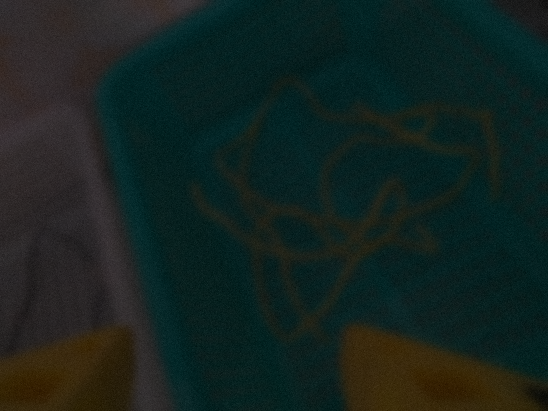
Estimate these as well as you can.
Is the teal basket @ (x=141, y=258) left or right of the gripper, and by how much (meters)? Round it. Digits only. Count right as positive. -0.06
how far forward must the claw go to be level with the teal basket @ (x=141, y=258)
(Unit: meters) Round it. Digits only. 0.13
